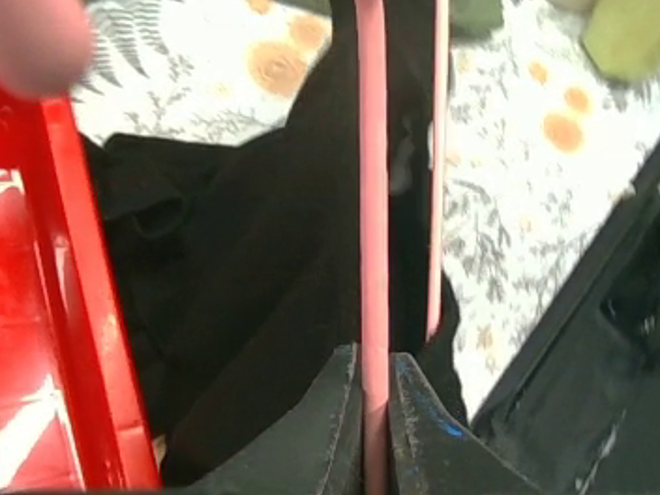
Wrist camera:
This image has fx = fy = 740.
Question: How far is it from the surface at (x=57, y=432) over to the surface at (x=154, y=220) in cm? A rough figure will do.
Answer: About 11 centimeters apart.

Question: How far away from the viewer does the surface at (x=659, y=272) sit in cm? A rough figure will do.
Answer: It's about 51 centimeters away.

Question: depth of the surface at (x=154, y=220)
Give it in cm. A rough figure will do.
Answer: About 37 centimeters.

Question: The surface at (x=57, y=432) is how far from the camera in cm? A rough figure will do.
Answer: About 34 centimeters from the camera.

